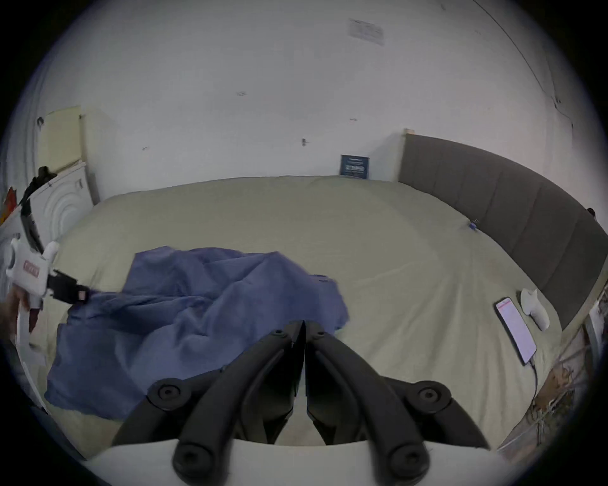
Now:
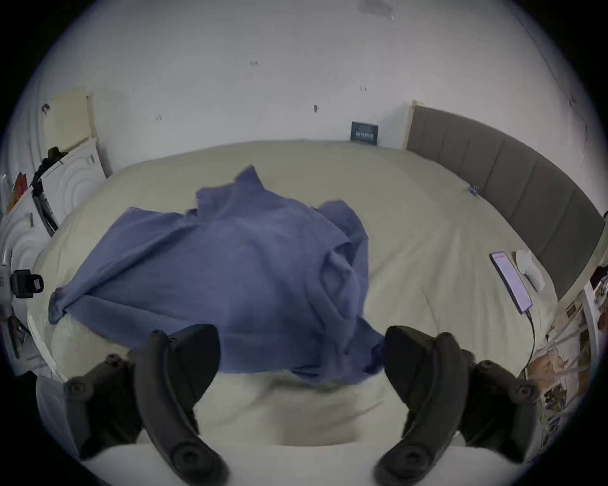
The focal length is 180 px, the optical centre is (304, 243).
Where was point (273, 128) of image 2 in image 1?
[260, 164]
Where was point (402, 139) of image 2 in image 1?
[393, 170]
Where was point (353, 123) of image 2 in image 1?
[343, 157]
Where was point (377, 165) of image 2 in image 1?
[369, 207]
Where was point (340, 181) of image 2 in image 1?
[326, 232]
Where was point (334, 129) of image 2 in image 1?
[323, 163]
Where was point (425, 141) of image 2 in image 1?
[418, 172]
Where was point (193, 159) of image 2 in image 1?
[175, 198]
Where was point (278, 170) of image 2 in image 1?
[259, 218]
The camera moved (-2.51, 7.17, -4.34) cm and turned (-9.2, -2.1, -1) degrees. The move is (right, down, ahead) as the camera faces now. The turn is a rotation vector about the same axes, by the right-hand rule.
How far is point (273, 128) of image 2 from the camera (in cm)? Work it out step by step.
In image 1: (260, 164)
Lens distortion: too large to triangulate
Depth ≈ 88.1 cm
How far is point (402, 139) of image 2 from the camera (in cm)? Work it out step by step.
In image 1: (393, 170)
Lens distortion: too large to triangulate
Depth ≈ 94.3 cm
